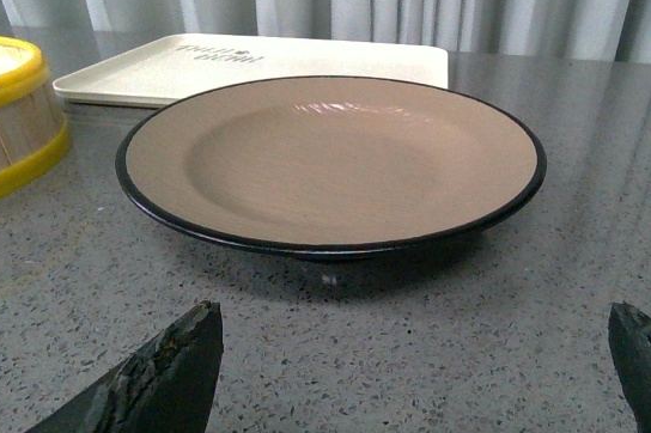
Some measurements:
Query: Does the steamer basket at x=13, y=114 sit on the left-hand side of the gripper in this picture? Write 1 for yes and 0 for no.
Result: 1
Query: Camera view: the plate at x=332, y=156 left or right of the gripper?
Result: It's left for the plate.
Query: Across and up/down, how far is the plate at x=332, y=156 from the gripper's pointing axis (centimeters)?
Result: To center the plate at x=332, y=156 on the tool axis, the gripper moves 3.1 centimeters to the left and 5.3 centimeters down.
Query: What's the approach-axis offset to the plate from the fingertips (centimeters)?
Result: It's 20.5 centimeters.
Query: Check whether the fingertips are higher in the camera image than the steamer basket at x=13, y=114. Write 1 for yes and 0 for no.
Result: 0.
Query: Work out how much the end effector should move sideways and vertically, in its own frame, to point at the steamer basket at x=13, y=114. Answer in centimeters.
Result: Move 22.7 centimeters to the left and 2.5 centimeters down.
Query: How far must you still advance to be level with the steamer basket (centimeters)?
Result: About 20.5 centimeters along the axis.
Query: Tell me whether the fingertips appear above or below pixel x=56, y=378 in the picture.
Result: The fingertips appear above pixel x=56, y=378 in the picture.
